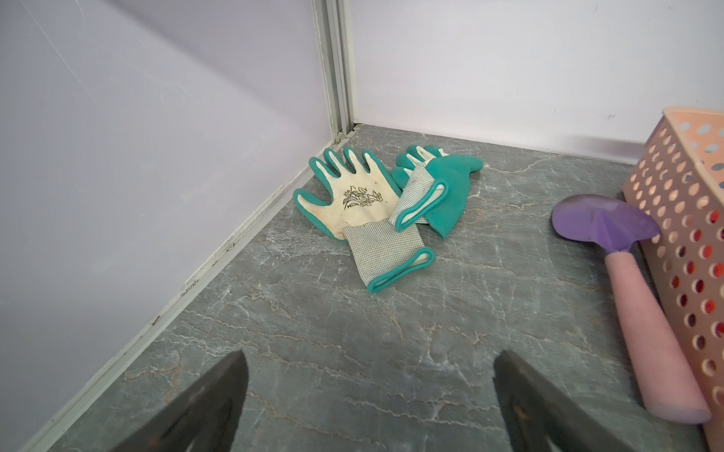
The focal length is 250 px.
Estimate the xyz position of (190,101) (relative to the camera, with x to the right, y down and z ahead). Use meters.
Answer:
(-0.177, -0.116, 0.257)

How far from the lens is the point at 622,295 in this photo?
18.2 centimetres

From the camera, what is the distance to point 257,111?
13.03 inches

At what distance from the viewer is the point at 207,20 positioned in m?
0.255

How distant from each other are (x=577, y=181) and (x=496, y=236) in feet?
0.480

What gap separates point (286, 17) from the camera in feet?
1.118

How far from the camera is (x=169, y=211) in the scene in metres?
0.262

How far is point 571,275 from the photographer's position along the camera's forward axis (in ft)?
0.724

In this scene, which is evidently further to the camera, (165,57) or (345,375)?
(165,57)

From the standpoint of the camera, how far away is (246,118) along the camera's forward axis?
31.9 cm

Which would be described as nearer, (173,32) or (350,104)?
(173,32)

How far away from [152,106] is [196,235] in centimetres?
13.0

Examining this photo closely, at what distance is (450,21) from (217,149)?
0.345 meters

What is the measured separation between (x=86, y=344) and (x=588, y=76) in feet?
1.985

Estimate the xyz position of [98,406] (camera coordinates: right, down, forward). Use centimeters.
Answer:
(-18.8, 12.1, 17.9)

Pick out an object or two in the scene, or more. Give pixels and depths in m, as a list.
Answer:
- gloves [364, 199]: 0.287 m
- trowel [610, 234]: 0.215 m

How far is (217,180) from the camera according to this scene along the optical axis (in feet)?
0.991

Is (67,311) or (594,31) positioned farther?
(594,31)
